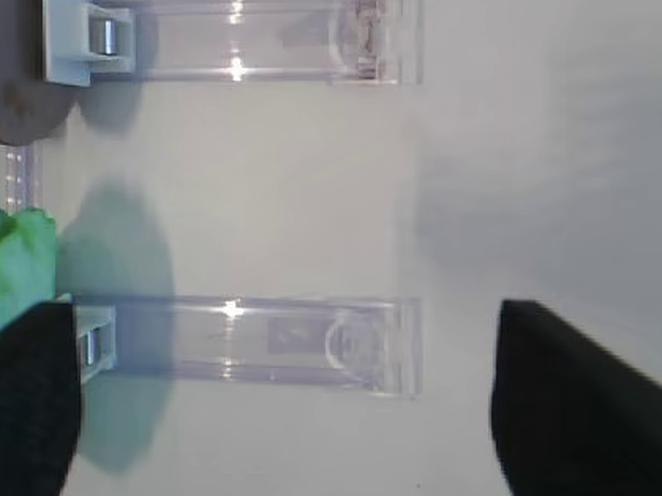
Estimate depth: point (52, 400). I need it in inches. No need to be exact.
roughly 4in
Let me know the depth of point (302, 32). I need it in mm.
roughly 307mm
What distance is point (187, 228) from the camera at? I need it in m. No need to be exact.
roughly 0.32m
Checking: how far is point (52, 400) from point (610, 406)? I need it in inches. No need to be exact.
roughly 3in
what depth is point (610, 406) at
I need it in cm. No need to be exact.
roughly 9cm
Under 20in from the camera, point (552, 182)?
yes
